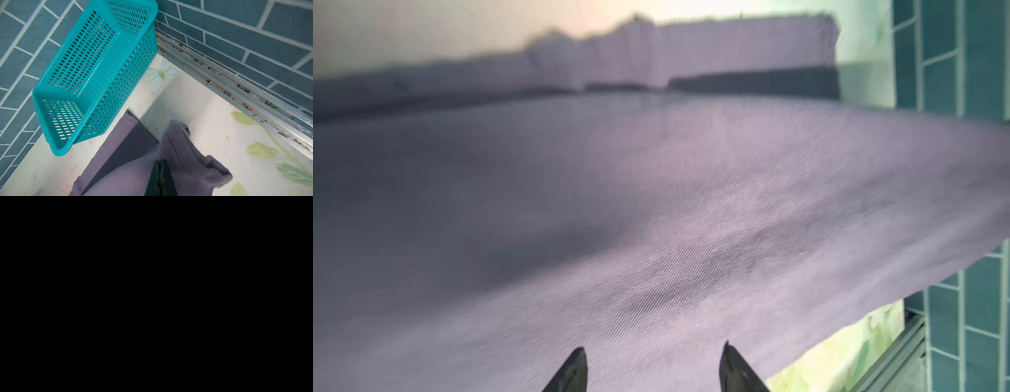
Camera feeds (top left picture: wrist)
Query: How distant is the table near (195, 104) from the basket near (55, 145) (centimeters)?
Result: 30.5 cm.
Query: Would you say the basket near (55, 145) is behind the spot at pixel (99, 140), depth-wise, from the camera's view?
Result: No.
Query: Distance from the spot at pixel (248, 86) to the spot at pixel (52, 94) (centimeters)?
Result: 54.6 cm.
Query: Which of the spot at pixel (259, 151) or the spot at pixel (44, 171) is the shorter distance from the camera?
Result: The spot at pixel (259, 151).
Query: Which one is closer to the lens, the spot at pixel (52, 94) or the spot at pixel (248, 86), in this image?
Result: The spot at pixel (248, 86).
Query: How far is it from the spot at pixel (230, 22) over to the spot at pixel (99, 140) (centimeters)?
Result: 39.0 cm.
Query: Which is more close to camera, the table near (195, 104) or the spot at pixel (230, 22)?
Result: The spot at pixel (230, 22).
